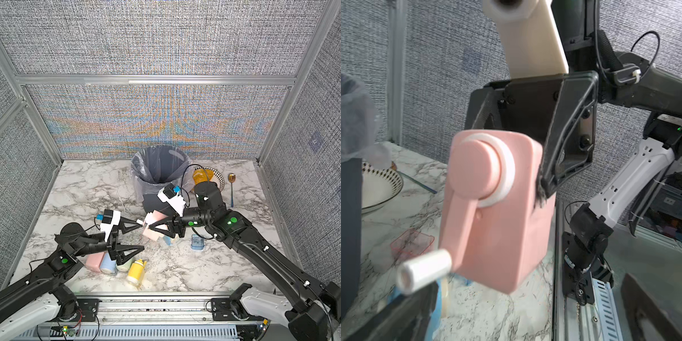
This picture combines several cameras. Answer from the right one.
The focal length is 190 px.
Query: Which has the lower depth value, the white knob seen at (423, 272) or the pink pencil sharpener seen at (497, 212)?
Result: white knob
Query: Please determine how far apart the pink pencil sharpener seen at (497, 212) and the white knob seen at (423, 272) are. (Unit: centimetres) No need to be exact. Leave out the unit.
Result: 4
